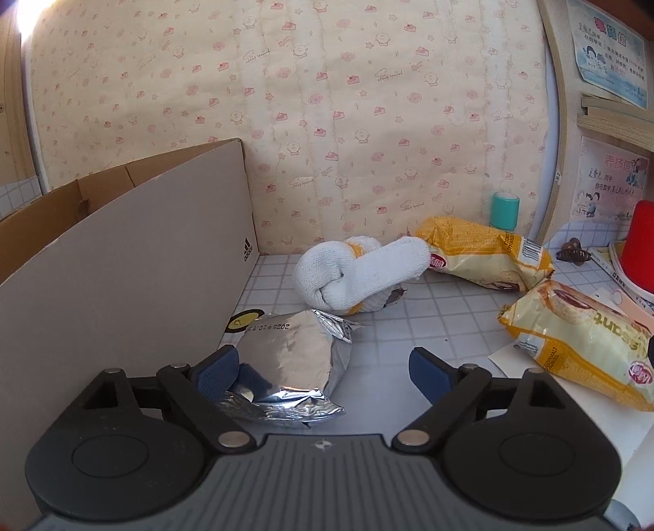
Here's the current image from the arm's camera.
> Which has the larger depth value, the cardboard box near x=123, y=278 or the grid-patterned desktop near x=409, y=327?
The grid-patterned desktop is the more distant one.
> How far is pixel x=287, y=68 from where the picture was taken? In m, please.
Close to 0.200 meters.
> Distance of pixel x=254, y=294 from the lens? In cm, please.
I'd estimate 24.5 centimeters.
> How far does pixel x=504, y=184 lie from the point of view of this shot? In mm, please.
I'd say 244 millimeters.
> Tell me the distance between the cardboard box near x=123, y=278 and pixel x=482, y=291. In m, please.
The distance is about 0.236 meters.
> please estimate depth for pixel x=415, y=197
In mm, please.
Close to 262 millimeters.
